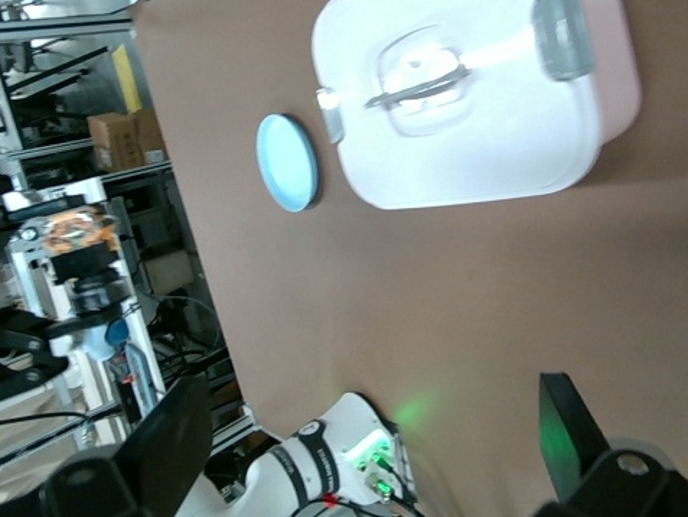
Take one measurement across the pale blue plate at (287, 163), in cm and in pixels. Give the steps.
Actual span ≈ 18.3 cm
Edges: (272, 114), (303, 209)
Apparent span = √((303 - 272)² + (209 - 114)²) = 100 px
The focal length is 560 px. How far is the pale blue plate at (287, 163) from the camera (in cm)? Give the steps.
Depth = focal length · actual span / apparent span = 560 · 18.3 / 100 = 102.5 cm
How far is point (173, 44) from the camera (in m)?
1.327
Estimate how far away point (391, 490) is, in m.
1.014
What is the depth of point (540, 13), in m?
0.417
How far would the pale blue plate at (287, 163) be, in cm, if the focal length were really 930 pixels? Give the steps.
Depth = focal length · actual span / apparent span = 930 · 18.3 / 100 = 170.2 cm
